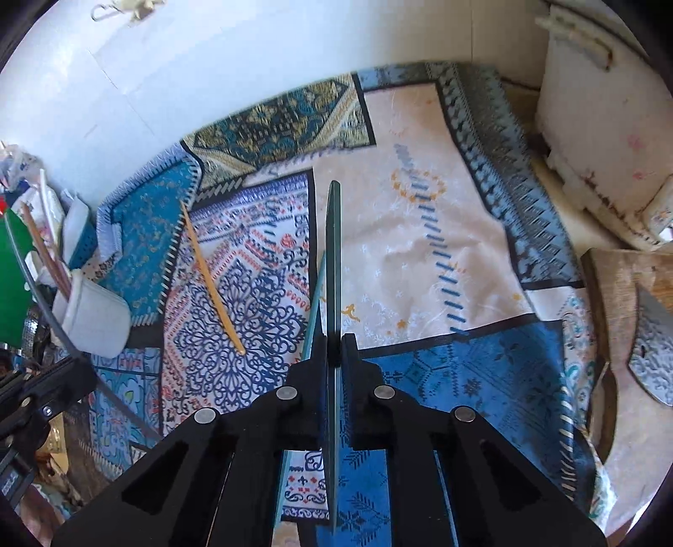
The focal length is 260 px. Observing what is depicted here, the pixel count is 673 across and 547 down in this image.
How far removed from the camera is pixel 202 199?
299 mm

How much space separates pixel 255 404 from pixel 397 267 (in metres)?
0.154

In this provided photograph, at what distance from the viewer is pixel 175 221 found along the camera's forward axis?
29.8cm

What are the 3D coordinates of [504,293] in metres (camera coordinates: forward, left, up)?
(0.160, -0.129, -0.011)

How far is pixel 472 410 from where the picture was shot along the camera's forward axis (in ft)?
0.215

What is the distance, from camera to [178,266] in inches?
10.35

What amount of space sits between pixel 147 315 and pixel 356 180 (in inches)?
10.93

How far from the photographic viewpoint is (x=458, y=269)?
0.600 ft

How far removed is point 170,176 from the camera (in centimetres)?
33.2

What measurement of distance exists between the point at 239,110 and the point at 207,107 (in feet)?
0.148

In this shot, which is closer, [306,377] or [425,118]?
[306,377]

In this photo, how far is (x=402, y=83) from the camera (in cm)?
23.3

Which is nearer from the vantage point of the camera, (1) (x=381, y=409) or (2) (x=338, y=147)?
(1) (x=381, y=409)

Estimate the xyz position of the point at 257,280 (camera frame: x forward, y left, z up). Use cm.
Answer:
(22.3, 6.3, -0.2)

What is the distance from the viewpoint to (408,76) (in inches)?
8.90

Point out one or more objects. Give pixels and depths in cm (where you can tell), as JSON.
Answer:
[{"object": "green chopstick", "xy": [333, 253]}, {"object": "cloth", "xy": [421, 236], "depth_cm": 20.3}]

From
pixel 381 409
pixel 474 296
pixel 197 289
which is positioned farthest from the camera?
pixel 197 289

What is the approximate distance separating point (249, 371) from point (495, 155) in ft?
1.076
